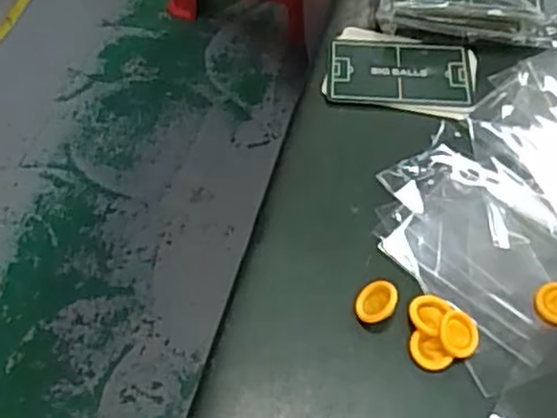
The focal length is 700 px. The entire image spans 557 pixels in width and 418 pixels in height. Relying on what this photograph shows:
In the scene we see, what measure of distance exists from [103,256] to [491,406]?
1014 millimetres

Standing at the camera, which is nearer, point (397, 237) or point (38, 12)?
point (397, 237)

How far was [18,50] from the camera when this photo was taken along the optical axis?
156.1cm

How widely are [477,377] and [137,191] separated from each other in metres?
1.073

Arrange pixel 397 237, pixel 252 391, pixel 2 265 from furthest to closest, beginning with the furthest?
pixel 2 265, pixel 397 237, pixel 252 391

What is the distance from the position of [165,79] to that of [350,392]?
4.217 ft

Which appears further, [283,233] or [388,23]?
[388,23]

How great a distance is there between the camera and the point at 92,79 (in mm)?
1502

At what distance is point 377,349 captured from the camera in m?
0.315

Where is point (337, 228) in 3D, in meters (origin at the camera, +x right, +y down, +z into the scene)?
(0.030, 0.010, 0.356)

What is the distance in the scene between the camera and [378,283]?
32.4cm

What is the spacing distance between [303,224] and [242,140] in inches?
41.26

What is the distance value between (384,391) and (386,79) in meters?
0.190

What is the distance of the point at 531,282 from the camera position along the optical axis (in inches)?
13.05

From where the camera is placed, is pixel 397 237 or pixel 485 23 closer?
pixel 397 237

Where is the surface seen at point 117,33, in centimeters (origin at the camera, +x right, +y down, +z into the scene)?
(-36.9, -40.1, 160.6)

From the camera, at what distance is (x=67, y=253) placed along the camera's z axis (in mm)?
1230

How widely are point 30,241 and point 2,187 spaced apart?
0.474ft

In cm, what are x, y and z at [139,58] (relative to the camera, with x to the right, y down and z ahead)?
(-30.5, -33.1, 154.3)

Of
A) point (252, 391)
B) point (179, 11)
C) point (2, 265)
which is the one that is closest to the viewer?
point (252, 391)

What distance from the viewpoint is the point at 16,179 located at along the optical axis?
1.337m

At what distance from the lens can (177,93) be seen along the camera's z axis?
58.70 inches

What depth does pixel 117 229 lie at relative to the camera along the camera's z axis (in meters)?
1.272
